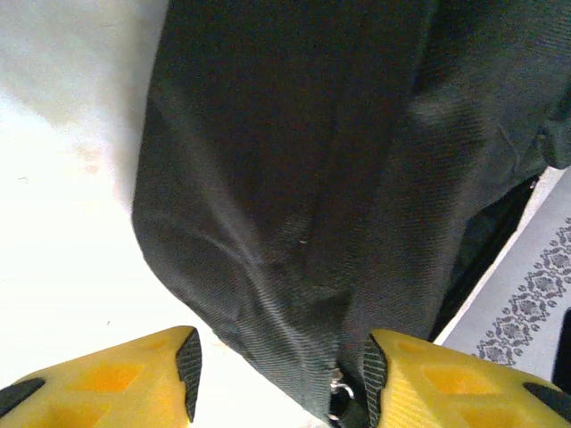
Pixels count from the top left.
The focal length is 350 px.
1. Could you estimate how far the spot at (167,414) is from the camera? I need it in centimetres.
The spot at (167,414) sits about 7.0 cm away.
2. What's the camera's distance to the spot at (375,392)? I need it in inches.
Close to 3.4 in.
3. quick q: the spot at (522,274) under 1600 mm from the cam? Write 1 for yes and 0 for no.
1
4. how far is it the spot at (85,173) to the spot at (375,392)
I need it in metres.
About 0.146 m apart.
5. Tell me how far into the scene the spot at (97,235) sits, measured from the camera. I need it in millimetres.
It's about 172 mm away.
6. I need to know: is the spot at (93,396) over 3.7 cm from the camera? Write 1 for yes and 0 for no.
1
